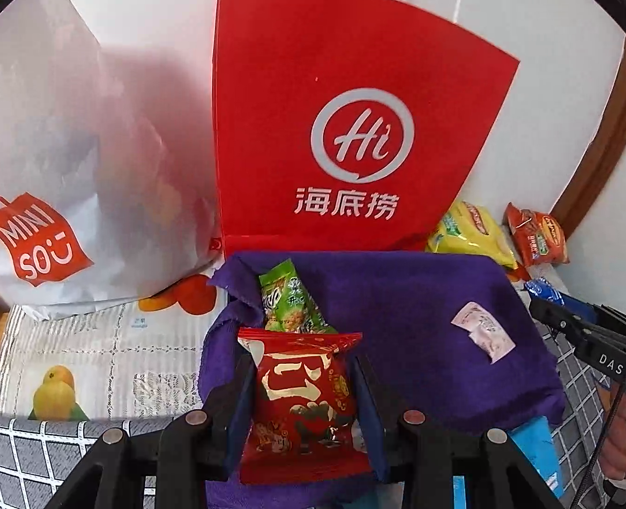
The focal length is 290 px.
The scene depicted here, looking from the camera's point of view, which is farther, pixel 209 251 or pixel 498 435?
pixel 209 251

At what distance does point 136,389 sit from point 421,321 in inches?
10.95

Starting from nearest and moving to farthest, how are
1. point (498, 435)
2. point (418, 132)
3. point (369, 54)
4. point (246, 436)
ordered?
point (498, 435) < point (246, 436) < point (369, 54) < point (418, 132)

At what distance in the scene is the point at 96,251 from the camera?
17.1 centimetres

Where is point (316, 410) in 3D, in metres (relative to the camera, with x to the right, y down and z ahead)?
(0.001, 0.054, 0.089)

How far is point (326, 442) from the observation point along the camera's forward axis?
85 millimetres

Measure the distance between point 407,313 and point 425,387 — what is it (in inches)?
3.20

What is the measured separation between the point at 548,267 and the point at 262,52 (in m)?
0.596

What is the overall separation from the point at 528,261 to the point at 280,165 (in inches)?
17.80

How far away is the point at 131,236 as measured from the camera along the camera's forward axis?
18.9cm

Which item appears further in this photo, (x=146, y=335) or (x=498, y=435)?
(x=146, y=335)

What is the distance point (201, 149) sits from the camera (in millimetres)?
278

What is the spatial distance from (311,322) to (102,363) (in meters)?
0.194

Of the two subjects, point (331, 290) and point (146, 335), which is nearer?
point (146, 335)

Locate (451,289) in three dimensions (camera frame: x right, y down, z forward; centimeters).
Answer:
(16.6, 3.8, 31.3)

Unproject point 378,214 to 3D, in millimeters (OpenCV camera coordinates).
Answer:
(62, -38, 266)

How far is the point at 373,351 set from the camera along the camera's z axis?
0.804 feet

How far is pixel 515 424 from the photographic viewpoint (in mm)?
170

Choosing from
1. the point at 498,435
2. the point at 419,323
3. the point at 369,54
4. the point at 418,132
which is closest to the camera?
the point at 498,435

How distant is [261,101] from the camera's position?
6.91 inches

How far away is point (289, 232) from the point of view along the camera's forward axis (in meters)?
0.267

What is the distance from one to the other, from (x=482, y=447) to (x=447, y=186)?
242 millimetres

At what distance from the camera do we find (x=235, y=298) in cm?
22.9
